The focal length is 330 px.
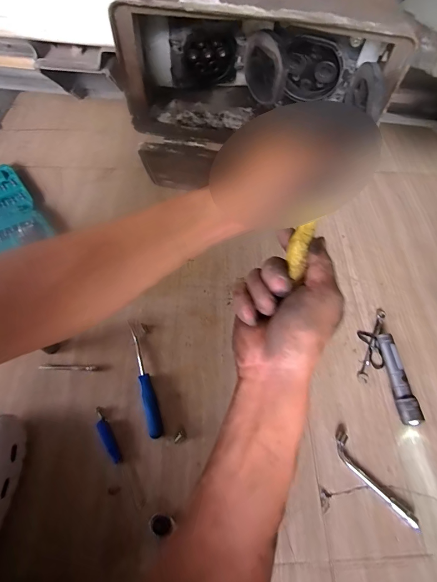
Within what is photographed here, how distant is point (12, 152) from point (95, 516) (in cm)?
86.2

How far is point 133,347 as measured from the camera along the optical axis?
647 mm

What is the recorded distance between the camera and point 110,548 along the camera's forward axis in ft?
1.681

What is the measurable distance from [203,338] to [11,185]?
2.002 feet

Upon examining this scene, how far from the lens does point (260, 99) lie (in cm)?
32.1

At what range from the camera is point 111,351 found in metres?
0.643

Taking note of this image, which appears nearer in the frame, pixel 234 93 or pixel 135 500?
pixel 234 93

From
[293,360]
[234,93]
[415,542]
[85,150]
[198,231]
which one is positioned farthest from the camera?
[85,150]

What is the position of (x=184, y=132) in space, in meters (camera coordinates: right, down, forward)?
(-0.036, -0.172, 0.333)

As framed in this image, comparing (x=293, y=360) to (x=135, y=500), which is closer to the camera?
(x=293, y=360)

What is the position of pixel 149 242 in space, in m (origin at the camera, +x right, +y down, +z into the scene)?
(-0.057, -0.043, 0.275)

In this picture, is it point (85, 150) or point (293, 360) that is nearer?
point (293, 360)

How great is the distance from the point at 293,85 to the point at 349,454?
1.826ft

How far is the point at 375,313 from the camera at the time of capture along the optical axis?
687 mm

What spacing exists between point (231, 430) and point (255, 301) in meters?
0.101

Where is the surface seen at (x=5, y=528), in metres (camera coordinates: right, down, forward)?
(-0.295, 0.321, 0.533)

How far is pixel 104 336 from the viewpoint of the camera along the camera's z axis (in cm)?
65.2

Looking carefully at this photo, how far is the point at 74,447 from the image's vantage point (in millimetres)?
576

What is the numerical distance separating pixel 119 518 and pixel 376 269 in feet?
2.144

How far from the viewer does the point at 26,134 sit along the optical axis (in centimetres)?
91.2

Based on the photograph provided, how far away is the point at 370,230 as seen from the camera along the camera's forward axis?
0.791m

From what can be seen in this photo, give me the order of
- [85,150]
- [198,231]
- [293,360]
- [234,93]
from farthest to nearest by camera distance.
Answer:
1. [85,150]
2. [234,93]
3. [198,231]
4. [293,360]

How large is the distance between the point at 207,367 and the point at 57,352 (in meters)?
0.272
